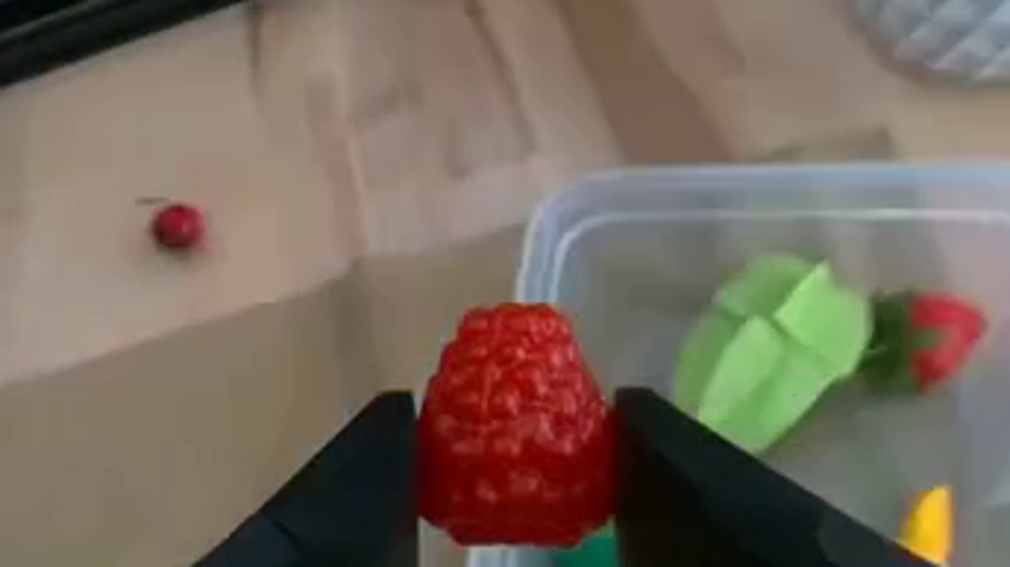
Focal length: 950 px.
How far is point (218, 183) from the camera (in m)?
0.477
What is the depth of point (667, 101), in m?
0.433
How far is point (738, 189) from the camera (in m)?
0.321
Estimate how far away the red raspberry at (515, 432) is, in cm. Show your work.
Physical size ≈ 2.7 cm
Edges: (515, 304), (515, 544)
Apparent size = 544 - 304 = 240 px
Depth = focal length × physical size / apparent size = 950 × 2.7 / 240 = 10.7 cm
